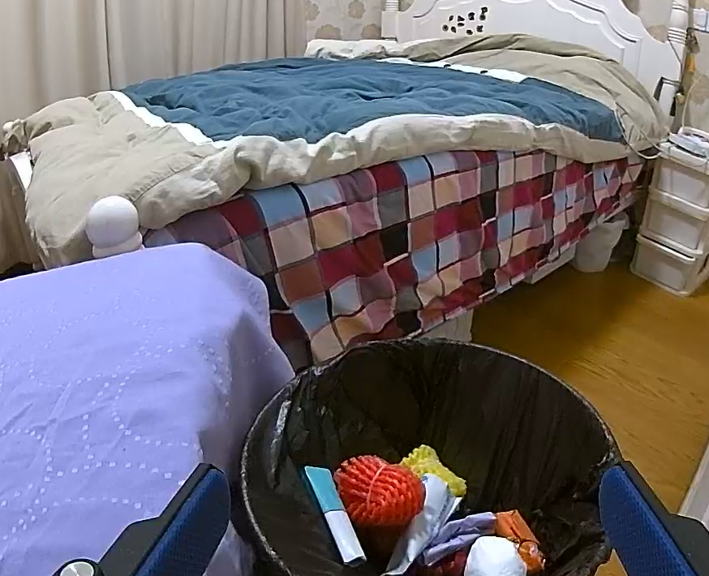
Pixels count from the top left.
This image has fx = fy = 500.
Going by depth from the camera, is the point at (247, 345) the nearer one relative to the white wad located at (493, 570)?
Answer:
No
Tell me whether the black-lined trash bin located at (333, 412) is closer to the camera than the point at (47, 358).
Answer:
No
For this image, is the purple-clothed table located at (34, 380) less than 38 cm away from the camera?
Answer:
Yes
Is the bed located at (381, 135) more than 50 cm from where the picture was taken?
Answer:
Yes
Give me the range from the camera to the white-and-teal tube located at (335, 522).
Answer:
33.3 cm
